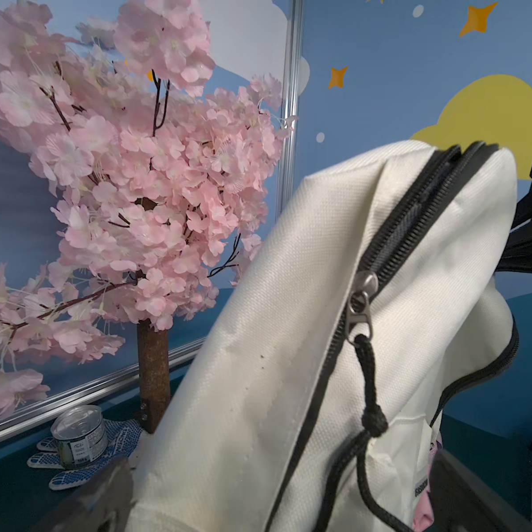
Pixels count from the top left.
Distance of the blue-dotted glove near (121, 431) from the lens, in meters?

approx. 0.520 meters

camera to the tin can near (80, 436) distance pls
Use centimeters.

approx. 45.5 centimeters

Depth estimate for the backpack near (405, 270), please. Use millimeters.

approx. 134 millimeters

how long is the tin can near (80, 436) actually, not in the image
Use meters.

approx. 0.089 meters

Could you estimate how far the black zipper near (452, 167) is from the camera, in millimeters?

approx. 135 millimeters

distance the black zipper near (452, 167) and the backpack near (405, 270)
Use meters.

approx. 0.049 meters

